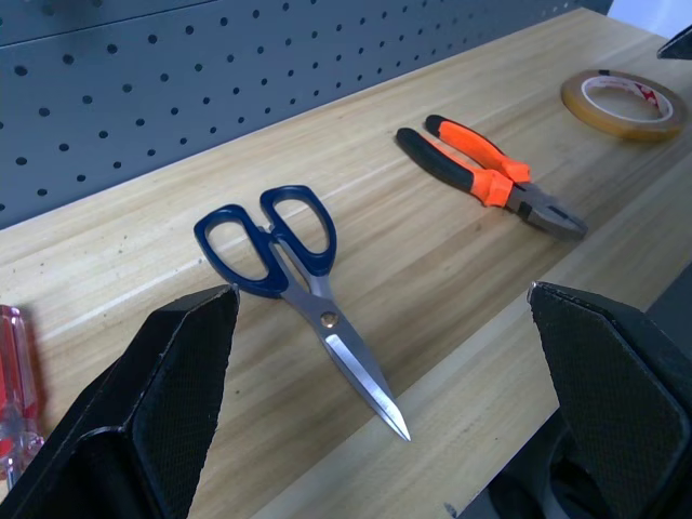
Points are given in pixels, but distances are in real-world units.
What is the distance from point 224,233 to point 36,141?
0.123m

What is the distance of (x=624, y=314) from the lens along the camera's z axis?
7.4 cm

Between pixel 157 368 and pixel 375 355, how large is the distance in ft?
0.551

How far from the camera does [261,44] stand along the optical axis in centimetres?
30.5

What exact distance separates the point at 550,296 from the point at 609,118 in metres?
0.354

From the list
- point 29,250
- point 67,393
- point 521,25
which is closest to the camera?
point 67,393

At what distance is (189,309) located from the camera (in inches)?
3.12

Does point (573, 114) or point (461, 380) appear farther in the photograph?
point (573, 114)

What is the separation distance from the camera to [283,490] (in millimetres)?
182

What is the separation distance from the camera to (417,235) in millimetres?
280

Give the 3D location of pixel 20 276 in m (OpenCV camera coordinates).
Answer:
(-0.191, 0.009, 0.248)

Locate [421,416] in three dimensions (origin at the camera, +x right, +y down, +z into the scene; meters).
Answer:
(0.038, 0.076, 0.204)

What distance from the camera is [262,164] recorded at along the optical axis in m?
0.321

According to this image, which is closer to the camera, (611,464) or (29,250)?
(611,464)

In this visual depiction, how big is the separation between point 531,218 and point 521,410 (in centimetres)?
13.1

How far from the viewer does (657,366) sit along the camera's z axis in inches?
2.46

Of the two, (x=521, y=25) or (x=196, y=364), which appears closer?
(x=196, y=364)

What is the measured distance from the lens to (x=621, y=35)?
0.503 metres

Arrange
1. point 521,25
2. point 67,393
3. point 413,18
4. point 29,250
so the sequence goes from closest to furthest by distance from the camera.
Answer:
1. point 67,393
2. point 29,250
3. point 413,18
4. point 521,25

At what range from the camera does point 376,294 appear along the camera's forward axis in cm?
24.8

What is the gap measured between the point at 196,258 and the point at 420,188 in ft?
0.535

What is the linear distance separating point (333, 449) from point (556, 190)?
24.6 centimetres

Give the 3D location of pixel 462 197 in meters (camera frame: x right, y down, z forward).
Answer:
(0.086, -0.046, 0.305)
